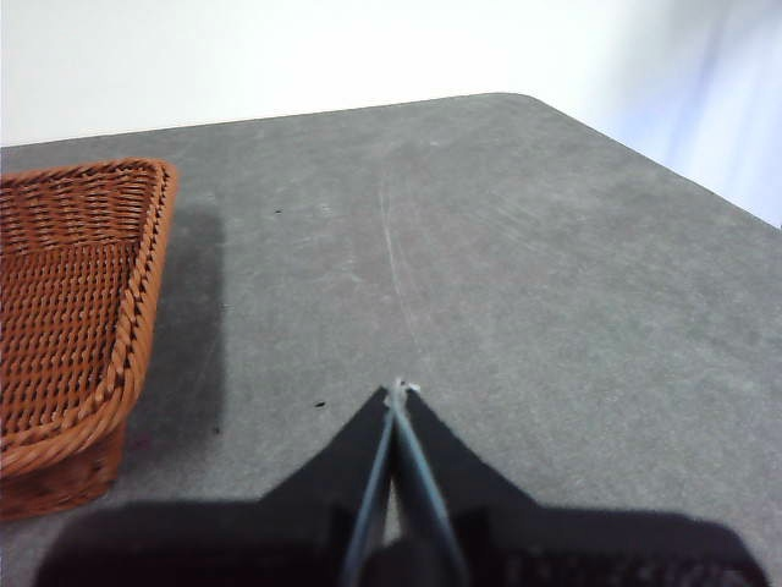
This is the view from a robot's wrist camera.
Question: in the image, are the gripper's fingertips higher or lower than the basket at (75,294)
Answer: The gripper's fingertips are lower in the image.

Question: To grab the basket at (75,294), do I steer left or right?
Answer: I'm going with left.

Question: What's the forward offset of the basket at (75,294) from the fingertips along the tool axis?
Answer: It's 8.8 inches.

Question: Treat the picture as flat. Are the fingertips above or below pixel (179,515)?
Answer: The fingertips appear above pixel (179,515) in the picture.

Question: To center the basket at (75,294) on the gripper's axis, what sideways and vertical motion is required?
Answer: Move 8.4 inches to the left and 2.4 inches down.

